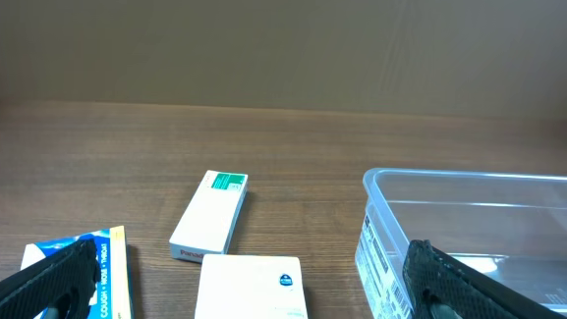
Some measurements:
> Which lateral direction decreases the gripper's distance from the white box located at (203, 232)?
Left
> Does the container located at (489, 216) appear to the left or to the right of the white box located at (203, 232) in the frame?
Right
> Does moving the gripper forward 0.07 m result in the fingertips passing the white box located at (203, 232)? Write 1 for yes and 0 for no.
0
